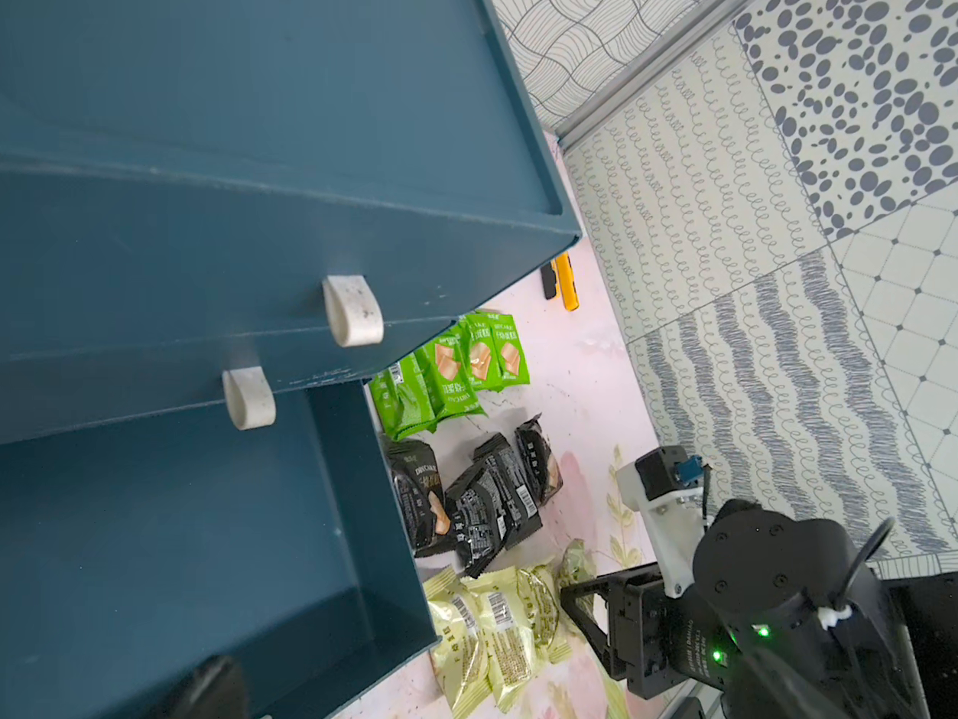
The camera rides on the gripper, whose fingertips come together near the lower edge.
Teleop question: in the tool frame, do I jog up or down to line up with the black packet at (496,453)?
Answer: down
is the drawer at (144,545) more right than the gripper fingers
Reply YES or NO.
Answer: NO
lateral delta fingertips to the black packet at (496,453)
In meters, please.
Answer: right: 0.007 metres
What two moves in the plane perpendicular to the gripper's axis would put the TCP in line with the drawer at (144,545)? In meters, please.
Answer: left: 0.171 metres, down: 0.092 metres
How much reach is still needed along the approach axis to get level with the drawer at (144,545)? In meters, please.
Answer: about 0.134 metres
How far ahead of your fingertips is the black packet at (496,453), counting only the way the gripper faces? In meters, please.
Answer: about 0.315 metres
